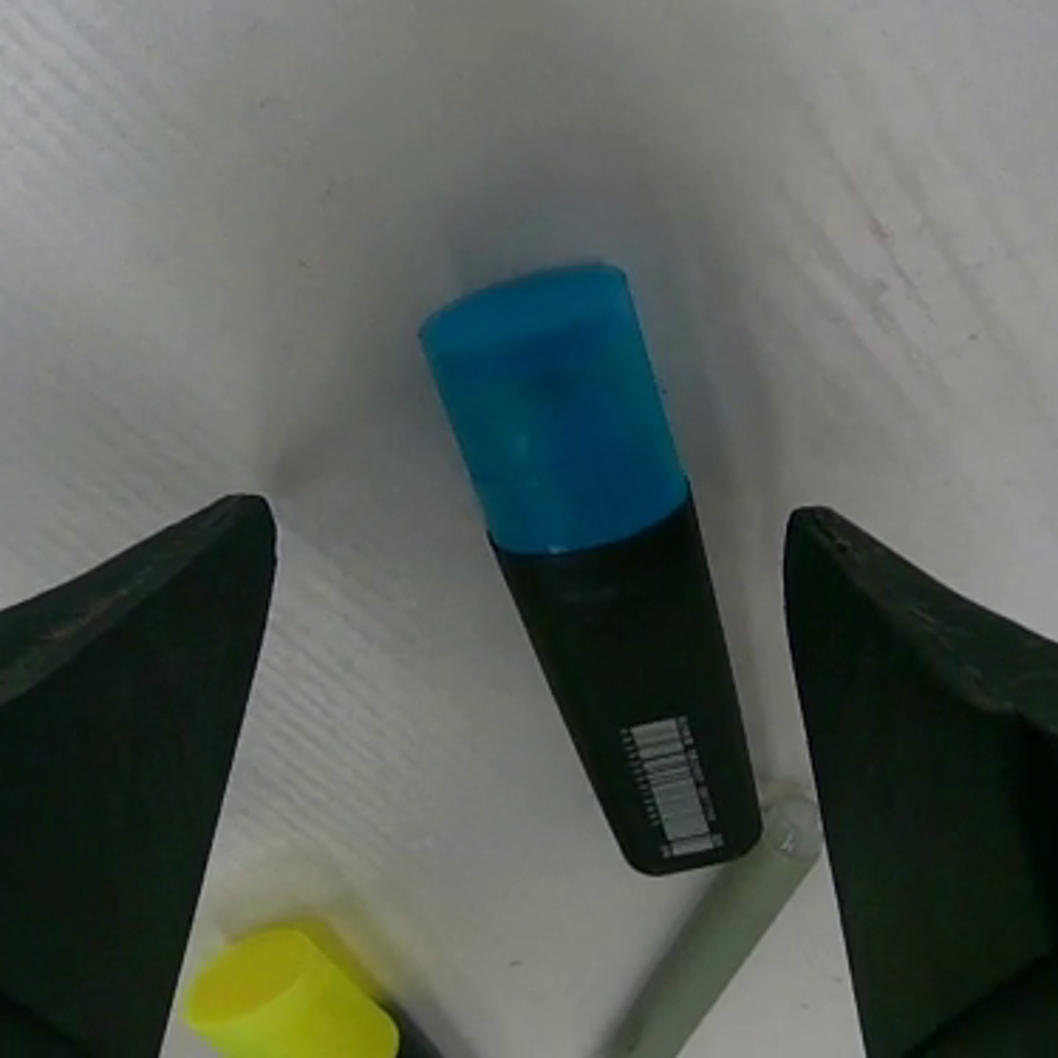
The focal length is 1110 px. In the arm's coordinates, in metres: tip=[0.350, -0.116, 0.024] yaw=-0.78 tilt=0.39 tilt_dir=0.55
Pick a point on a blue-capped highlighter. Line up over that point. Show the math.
Blue-capped highlighter: at (538, 363)
Spot straight below the gripper: (522, 522)
Offset right in the image ≈ 0.002 m
Offset up in the image ≈ 0.028 m
Image right, in the arm's axes = (cos(yaw), sin(yaw)) = (cos(-0.78), sin(-0.78)) = (0.711, -0.703)
Image up, in the arm's axes = (-sin(yaw), cos(yaw)) = (0.703, 0.711)
Move = offset right × image right + offset up × image up = 0.002 × (0.711, -0.703) + 0.028 × (0.703, 0.711) = (0.021, 0.019) m
Goal = tip + move = (0.350, -0.116) + (0.021, 0.019) = (0.371, -0.097) m
Distance to move = √(0.021² + 0.019²) = 0.028 m
Lined up already (within 0.02 m)? 0.028 ≥ 0.02, so no
